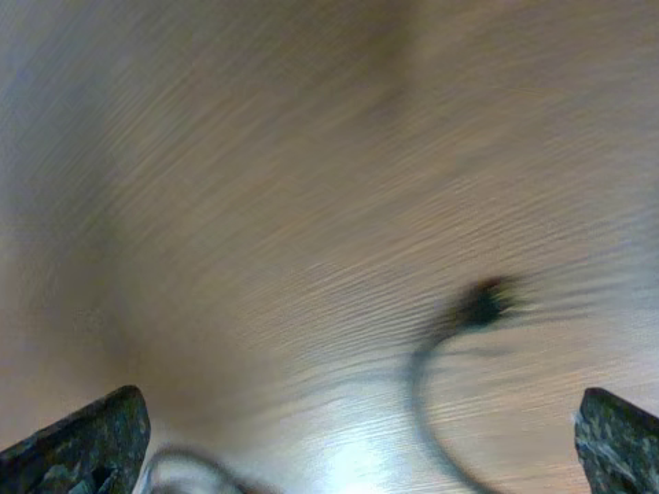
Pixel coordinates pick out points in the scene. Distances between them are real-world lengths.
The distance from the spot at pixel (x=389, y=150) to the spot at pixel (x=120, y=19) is 16.6 centimeters.
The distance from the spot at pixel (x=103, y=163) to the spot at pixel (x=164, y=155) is 5.3 centimeters.
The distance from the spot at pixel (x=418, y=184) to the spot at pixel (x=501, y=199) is 3.8 centimeters.
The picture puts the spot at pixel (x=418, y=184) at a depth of 20.4 centimeters.
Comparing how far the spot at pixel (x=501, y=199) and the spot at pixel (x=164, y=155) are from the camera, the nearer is the spot at pixel (x=501, y=199).
